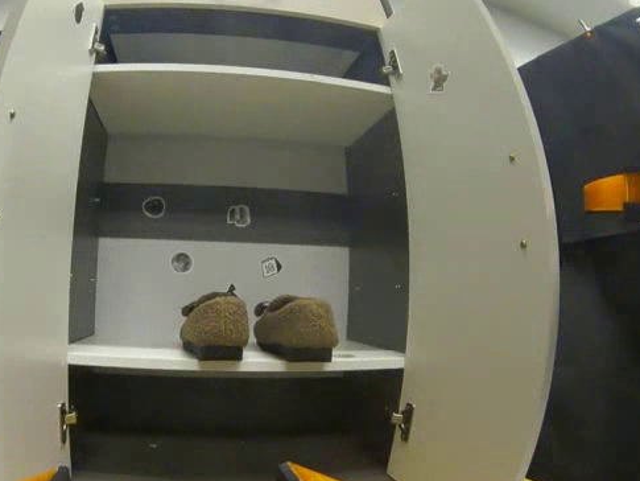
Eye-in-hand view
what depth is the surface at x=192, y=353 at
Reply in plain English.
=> The surface at x=192, y=353 sits 0.515 meters from the camera.
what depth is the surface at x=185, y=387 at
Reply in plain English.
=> The surface at x=185, y=387 sits 0.697 meters from the camera.
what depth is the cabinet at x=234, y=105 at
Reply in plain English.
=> The cabinet at x=234, y=105 sits 0.647 meters from the camera.
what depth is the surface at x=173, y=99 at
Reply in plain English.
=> The surface at x=173, y=99 sits 0.610 meters from the camera.
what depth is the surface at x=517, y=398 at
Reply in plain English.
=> The surface at x=517, y=398 sits 0.352 meters from the camera.
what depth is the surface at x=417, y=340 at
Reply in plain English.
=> The surface at x=417, y=340 sits 0.543 meters from the camera.
